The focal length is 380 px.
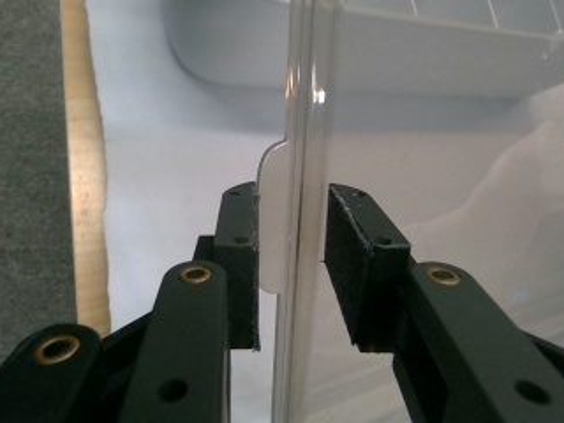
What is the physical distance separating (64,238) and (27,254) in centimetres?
7.2

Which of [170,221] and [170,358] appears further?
[170,221]

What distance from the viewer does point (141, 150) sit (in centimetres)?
18.1

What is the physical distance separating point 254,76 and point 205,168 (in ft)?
0.189

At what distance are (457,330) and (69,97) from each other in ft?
0.637

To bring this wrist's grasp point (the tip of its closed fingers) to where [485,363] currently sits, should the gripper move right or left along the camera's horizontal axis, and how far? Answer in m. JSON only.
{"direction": "right", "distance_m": 0.027}

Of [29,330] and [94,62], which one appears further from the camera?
[29,330]

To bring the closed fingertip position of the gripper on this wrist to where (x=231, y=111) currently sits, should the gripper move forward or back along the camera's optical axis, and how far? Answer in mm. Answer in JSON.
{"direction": "forward", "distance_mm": 94}

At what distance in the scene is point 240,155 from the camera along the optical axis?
20.3 centimetres

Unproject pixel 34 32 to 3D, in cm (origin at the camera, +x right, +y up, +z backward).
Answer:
(-55.1, 39.9, -80.9)

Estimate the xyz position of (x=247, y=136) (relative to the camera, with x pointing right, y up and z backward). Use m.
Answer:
(-0.019, 0.041, -0.207)

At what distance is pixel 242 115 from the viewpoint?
20.8cm

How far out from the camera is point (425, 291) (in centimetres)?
7.2

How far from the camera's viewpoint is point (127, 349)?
6.6 cm

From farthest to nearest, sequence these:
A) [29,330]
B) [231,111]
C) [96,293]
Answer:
[29,330] > [231,111] > [96,293]

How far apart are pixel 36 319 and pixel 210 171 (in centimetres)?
70.1

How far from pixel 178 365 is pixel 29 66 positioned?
972mm

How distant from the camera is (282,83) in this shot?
0.712ft

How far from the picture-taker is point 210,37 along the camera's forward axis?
0.584 feet

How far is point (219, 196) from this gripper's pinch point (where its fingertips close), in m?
0.089

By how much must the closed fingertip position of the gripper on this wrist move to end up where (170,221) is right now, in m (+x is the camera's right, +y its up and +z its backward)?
(-0.056, -0.003, -0.068)

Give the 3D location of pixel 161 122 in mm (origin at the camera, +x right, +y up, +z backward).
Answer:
(-61, 45, -188)

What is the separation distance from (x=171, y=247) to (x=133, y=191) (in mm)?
32

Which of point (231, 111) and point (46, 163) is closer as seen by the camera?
point (231, 111)

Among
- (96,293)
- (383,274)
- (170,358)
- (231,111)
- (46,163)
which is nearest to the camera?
(170,358)

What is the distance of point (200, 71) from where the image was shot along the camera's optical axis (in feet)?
0.648

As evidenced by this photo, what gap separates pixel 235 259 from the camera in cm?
7.9
